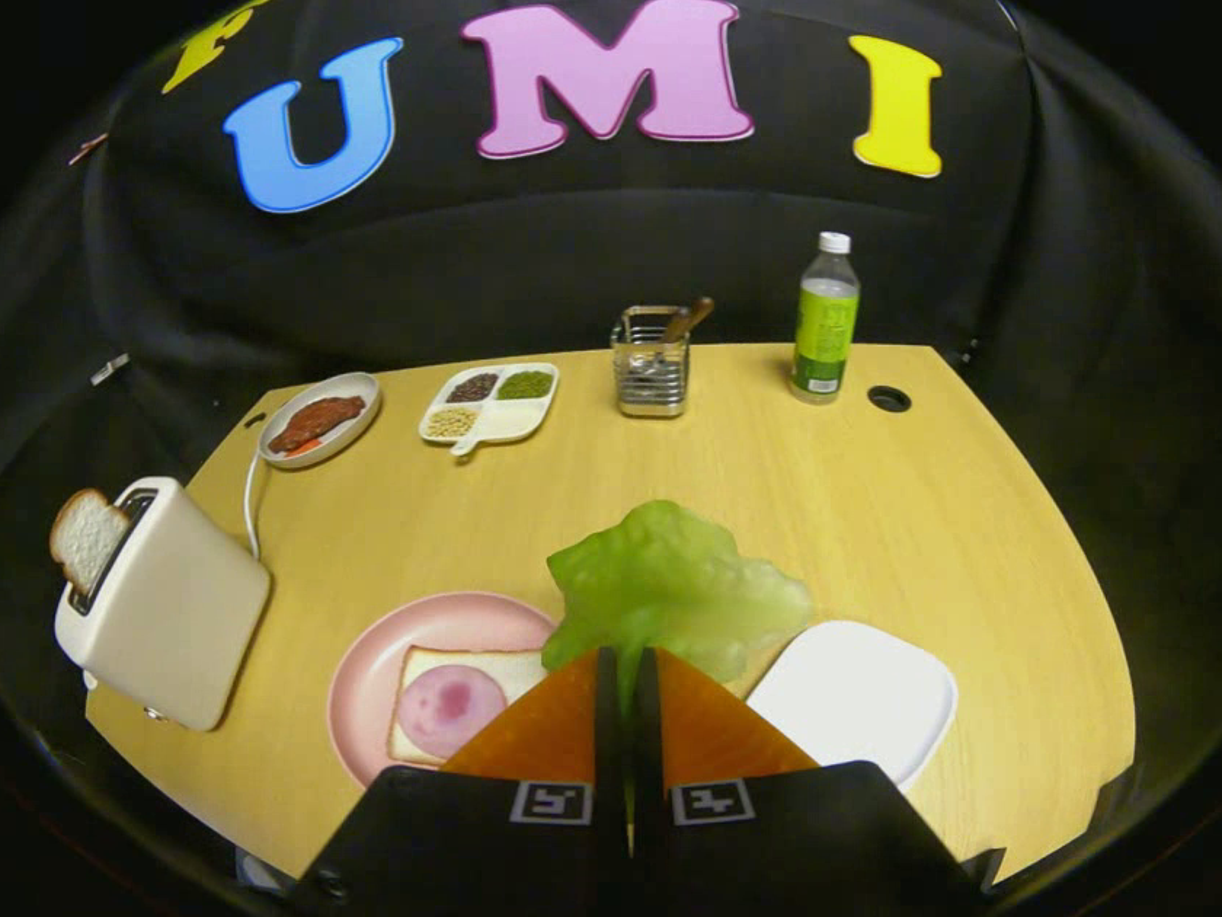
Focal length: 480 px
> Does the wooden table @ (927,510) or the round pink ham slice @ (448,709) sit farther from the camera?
My answer is the wooden table.
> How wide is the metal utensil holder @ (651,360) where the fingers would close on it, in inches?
Best guess: 3.0 inches.
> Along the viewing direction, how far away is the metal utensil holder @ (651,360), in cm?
47.6 centimetres or so.
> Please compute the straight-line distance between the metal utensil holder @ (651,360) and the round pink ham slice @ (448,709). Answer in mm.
They're about 400 millimetres apart.
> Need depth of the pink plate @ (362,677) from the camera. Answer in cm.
It's 26.8 centimetres away.
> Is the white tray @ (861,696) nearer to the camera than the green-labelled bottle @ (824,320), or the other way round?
The white tray, it seems.
